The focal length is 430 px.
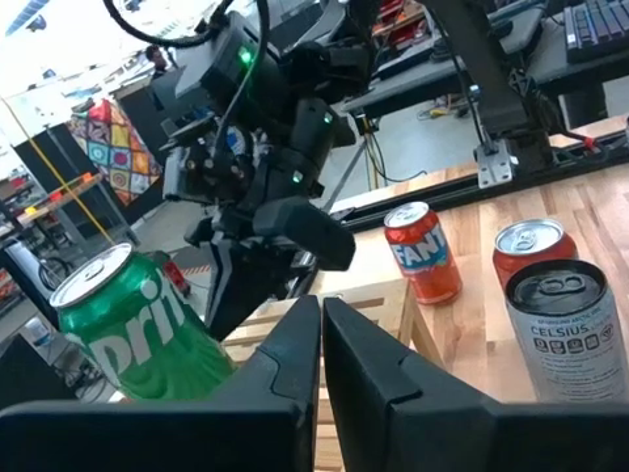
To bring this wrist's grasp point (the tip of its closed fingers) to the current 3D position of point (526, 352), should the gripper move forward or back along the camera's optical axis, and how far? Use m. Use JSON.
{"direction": "forward", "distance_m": 0.172}

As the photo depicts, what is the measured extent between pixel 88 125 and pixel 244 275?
5.84 m

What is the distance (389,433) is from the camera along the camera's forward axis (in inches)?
2.33

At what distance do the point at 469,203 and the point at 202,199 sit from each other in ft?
1.78

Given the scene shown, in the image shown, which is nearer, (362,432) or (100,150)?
(362,432)

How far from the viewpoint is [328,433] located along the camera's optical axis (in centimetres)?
23.1

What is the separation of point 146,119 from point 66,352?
11.754 feet

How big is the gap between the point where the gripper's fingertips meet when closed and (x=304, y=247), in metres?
0.14

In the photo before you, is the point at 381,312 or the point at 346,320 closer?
the point at 346,320

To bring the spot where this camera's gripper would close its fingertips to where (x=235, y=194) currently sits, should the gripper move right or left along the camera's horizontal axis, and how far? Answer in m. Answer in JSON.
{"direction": "left", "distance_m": 0.059}

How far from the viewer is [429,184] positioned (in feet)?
2.76

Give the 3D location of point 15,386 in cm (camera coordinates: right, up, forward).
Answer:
(-151.3, -75.9, 201.0)

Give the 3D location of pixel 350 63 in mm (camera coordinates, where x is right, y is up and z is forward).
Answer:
(28, 137, 341)

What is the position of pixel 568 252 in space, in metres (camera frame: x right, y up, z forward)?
(0.206, -0.013, 0.360)

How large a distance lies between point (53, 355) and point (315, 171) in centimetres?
331.5

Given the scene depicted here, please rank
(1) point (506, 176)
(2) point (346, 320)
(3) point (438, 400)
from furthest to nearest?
(1) point (506, 176) → (2) point (346, 320) → (3) point (438, 400)

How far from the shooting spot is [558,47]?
1.00m

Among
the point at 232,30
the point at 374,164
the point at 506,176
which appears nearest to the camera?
the point at 232,30

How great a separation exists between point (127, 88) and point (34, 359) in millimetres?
4119

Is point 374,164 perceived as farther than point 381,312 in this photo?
Yes

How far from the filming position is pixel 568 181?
2.157ft

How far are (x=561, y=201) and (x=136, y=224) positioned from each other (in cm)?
544.6

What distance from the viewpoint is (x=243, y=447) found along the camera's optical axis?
0.04 metres

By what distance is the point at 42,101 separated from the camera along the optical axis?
15.981ft

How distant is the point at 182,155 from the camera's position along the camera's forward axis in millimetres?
289

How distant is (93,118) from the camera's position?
17.245 ft

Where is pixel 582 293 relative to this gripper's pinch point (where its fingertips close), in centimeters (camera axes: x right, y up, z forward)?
(15.3, -1.3, 14.7)
